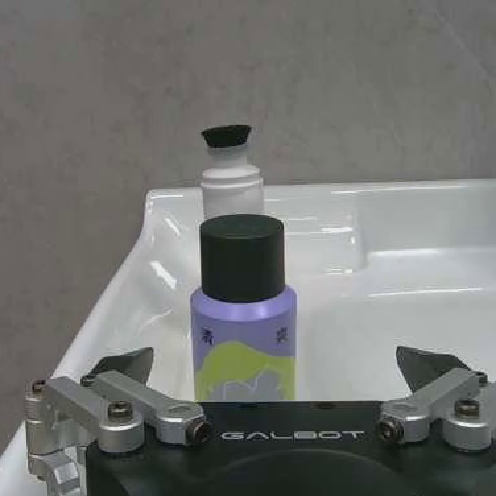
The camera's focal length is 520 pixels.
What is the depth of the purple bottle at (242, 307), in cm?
20.8
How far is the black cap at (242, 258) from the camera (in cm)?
20.5
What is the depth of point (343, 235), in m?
0.511
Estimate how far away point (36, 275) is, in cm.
56.6
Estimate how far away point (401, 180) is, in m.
0.548
